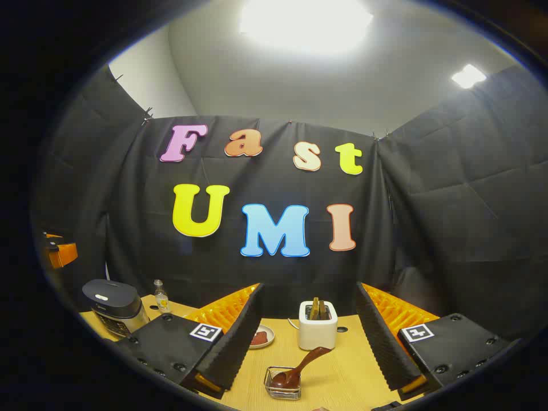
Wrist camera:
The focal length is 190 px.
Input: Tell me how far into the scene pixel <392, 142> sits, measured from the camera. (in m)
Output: 1.067
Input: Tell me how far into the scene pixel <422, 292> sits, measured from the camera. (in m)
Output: 0.592
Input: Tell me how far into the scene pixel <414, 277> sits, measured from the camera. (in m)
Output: 0.689
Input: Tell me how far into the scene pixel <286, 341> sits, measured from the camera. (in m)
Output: 0.518
